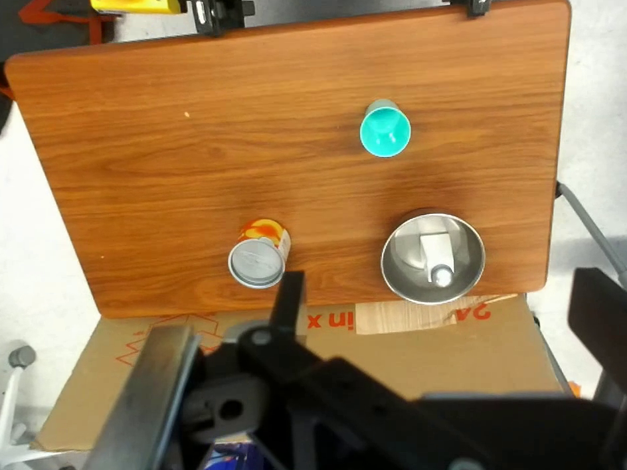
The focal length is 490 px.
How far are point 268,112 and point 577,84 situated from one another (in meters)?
0.981

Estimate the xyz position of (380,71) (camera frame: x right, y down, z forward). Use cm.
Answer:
(7.1, -17.1, 50.5)

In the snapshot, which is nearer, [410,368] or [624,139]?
[410,368]

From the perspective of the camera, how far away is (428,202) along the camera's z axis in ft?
1.878

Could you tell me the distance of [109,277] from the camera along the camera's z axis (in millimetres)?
661

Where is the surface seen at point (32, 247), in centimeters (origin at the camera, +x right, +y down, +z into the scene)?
(-81.1, 3.6, 149.2)

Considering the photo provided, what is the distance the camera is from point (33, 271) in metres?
1.533

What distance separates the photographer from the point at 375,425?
0.264ft

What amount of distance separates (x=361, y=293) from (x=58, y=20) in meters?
0.950

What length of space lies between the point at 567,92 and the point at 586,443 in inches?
51.66

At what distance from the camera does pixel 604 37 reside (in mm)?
1114

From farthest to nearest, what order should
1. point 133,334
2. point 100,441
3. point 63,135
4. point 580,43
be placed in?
point 580,43 > point 133,334 > point 63,135 > point 100,441

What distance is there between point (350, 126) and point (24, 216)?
4.086 feet

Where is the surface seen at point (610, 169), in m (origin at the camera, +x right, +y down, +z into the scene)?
(0.802, -0.177, 1.257)

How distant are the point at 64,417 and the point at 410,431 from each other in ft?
2.134

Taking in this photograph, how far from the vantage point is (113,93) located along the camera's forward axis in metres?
0.546

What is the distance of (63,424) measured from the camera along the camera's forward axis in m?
0.606

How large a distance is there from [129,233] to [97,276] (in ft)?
0.279

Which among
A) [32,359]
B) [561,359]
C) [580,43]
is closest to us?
[580,43]

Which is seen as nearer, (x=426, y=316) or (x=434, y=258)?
(x=434, y=258)

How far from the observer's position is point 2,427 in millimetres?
1663

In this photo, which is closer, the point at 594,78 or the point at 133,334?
the point at 133,334

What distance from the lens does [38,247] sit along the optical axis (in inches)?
58.76
